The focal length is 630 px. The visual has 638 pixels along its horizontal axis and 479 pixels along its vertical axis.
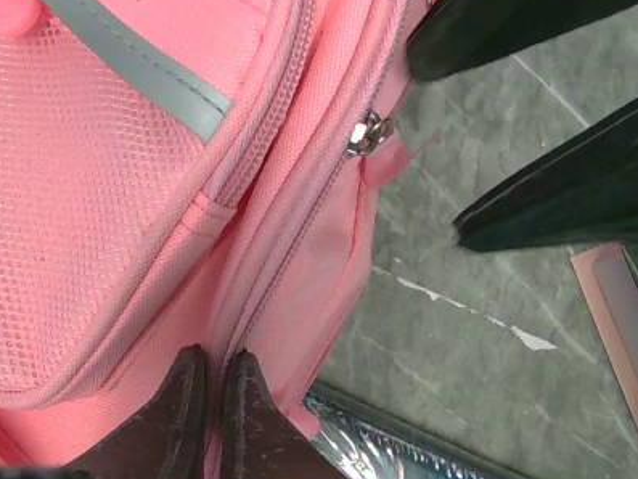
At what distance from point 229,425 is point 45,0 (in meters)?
0.10

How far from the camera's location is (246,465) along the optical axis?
7.9 cm

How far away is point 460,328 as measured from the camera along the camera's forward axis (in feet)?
1.03

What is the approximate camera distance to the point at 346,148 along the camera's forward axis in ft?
0.47

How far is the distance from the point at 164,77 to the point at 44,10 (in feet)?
0.12

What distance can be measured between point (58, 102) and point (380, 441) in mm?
203

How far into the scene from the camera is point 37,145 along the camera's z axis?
0.462 feet

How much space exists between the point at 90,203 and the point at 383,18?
7.5 cm

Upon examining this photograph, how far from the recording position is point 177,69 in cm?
13.1

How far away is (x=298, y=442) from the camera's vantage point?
9.0 centimetres

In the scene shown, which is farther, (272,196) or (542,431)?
(542,431)

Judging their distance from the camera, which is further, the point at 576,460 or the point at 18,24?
the point at 576,460

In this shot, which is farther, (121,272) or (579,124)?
(579,124)

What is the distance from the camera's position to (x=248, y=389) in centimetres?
11.3

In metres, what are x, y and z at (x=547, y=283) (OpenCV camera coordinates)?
(0.113, 0.023, 0.325)

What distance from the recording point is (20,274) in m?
0.14

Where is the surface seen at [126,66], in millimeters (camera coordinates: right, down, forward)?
(-41, -37, 133)

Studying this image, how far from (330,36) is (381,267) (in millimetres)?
184

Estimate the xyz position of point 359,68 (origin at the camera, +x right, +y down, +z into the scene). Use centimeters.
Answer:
(0.8, -3.6, 13.9)

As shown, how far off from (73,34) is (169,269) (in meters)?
0.06

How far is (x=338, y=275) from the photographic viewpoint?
174mm
